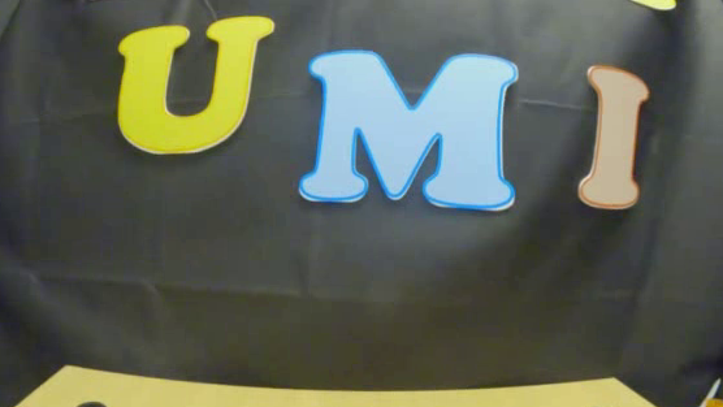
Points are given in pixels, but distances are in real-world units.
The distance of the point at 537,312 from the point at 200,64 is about 85.1 cm.
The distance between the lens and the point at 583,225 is 71.9 cm.
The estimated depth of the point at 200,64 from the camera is 72.3 cm.
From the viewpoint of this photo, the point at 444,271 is 73.2 cm away.
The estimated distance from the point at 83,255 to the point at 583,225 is 98.9 cm.
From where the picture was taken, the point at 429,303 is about 73.0 cm away.
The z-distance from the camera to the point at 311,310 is 72.1 cm.
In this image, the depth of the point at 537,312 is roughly 73.4 cm.
